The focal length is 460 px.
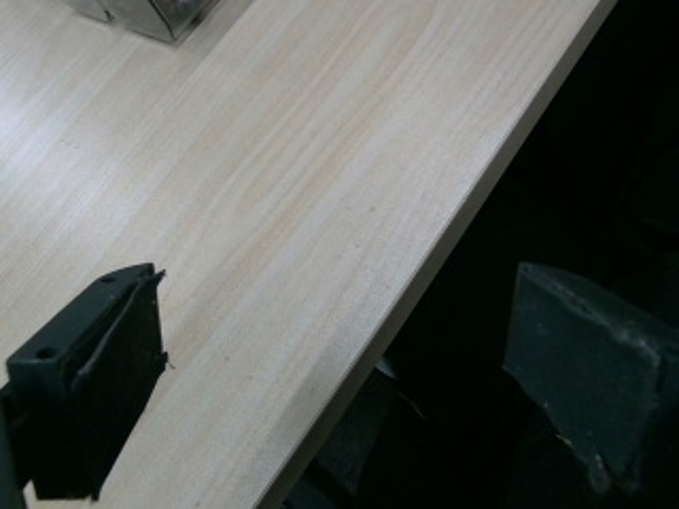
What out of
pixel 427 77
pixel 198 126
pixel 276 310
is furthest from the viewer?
pixel 198 126

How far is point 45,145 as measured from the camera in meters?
0.22

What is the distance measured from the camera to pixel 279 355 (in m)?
0.14

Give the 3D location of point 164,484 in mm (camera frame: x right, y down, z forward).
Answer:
(-52, 68, 131)

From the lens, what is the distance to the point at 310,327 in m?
0.14

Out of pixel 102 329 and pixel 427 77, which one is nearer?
pixel 102 329

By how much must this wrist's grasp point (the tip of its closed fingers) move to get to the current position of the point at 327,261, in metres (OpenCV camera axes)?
(-0.003, -0.005, 0.032)

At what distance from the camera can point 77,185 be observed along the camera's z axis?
197 mm

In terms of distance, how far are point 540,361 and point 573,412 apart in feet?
0.03

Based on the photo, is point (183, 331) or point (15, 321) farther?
point (15, 321)

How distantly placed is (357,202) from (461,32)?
0.07 meters

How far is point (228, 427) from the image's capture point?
0.436 ft

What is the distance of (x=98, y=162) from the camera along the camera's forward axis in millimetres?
200

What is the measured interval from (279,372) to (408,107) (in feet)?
0.32

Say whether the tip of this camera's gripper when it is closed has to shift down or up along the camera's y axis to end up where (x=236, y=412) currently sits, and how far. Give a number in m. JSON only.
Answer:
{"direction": "down", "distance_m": 0.039}

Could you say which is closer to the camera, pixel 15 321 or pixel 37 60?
pixel 15 321

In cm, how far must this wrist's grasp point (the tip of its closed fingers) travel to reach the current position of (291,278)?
3.6

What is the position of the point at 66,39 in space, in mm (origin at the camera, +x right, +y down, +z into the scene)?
(-160, -126, 255)

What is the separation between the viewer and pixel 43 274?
0.18m

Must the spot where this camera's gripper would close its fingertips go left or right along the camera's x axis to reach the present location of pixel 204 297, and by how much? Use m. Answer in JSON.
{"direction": "left", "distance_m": 0.045}

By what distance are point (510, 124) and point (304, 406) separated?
10.5cm

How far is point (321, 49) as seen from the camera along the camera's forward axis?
0.19 m

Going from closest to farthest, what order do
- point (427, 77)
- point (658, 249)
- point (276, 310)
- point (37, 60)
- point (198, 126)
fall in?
point (276, 310)
point (427, 77)
point (198, 126)
point (658, 249)
point (37, 60)

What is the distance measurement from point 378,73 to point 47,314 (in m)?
0.16

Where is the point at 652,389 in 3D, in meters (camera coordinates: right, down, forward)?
(0.041, 0.018, 0.064)

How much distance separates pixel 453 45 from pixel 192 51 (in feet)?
0.40

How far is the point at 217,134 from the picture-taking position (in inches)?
7.24
